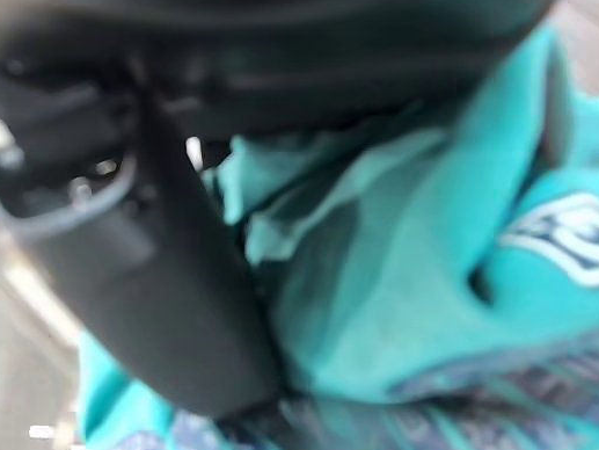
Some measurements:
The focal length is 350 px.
Q1. closer one? the spot at column 308, row 392 / the spot at column 175, row 217
A1. the spot at column 175, row 217

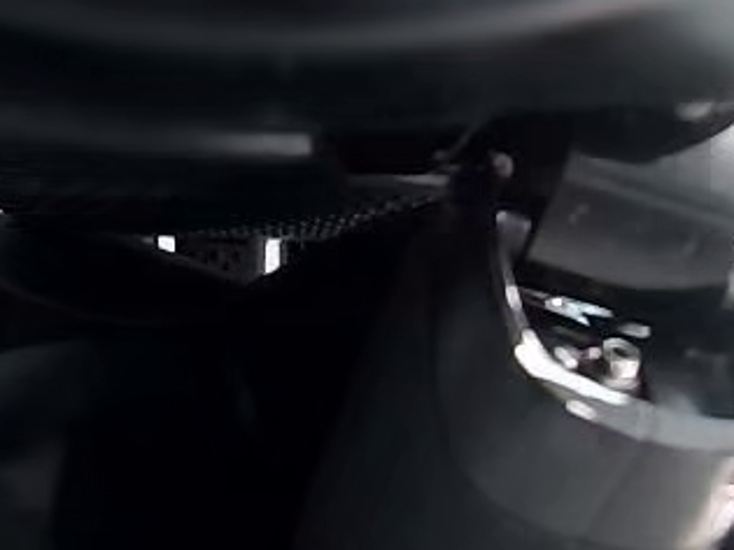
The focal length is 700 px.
Q2. closer one? the spot at column 19, row 187 / the spot at column 380, row 215
A2. the spot at column 19, row 187

